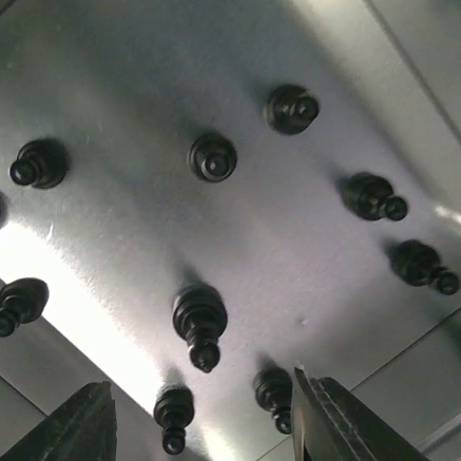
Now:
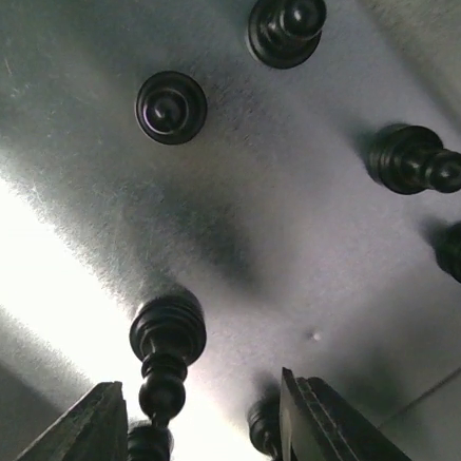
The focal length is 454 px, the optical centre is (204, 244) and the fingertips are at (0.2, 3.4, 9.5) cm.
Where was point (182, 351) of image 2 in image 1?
[215, 325]
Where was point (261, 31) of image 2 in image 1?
[276, 110]
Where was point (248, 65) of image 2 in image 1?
[265, 131]
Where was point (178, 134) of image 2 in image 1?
[221, 178]
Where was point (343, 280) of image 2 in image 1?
[325, 280]
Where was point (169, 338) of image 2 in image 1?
[204, 317]
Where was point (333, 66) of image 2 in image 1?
[323, 133]
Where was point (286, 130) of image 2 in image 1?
[289, 174]
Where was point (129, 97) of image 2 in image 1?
[183, 149]
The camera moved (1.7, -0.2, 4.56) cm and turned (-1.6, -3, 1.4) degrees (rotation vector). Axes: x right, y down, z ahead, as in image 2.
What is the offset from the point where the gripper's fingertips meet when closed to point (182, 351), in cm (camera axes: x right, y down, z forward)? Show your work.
In image 1: (215, 325)
Lens distortion: small
Without the rotation = (215, 325) rotated by (1.6, 3, -1.4) degrees = (241, 312)
Disparity in x = 241 - 182 = 59 px
Pixels from centre = 241 - 204 = 37 px
Depth = (focal length * move right - pixels from centre * move ahead) / disparity = (454 * 1.7 - 37 * 4.56) / 59 = (771.8 - 168.72) / 59 = 603.08 / 59 = 10.2 cm
Right of the camera = (x - centre x) * depth / focal length = (182 - 204) * 10.2 / 454 = -0.5 cm
Down from the camera = (y - centre y) * depth / focal length = (351 - 244) * 10.2 / 454 = 2.4 cm
Offset = (right, down, depth) - fingertips = (-0.5, 2.4, 10.2) - (0.2, 3.4, 9.5) = (-0.7, -1.0, 0.7) cm
If I closed now, would that point be between the fingertips? maybe
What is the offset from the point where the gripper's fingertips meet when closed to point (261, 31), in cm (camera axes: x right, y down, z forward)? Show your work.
In image 1: (276, 110)
Lens distortion: small
Without the rotation = (276, 110) rotated by (1.6, 3, -1.4) degrees = (298, 93)
Disparity in y = 93 - 31 = 62 px
Pixels from centre = 93 - 244 = -151 px
Depth = (focal length * move down - pixels from centre * move ahead) / disparity = (454 * (-0.2) - (-151) * 4.56) / 62 = (-90.8 - (-688.56)) / 62 = 597.76 / 62 = 9.6 cm
Right of the camera = (x - centre x) * depth / focal length = (261 - 204) * 9.6 / 454 = 1.2 cm
Down from the camera = (y - centre y) * depth / focal length = (31 - 244) * 9.6 / 454 = -4.5 cm
Offset = (right, down, depth) - fingertips = (1.2, -4.5, 9.6) - (0.2, 3.4, 9.5) = (1.0, -7.9, 0.1) cm
If I closed now, would that point be between the fingertips? no
